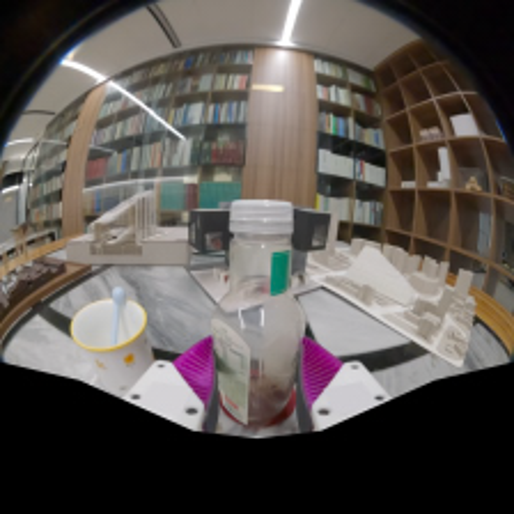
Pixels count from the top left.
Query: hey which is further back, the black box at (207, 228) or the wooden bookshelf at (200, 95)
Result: The wooden bookshelf.
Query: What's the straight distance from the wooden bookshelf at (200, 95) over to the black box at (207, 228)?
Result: 221.3 cm.
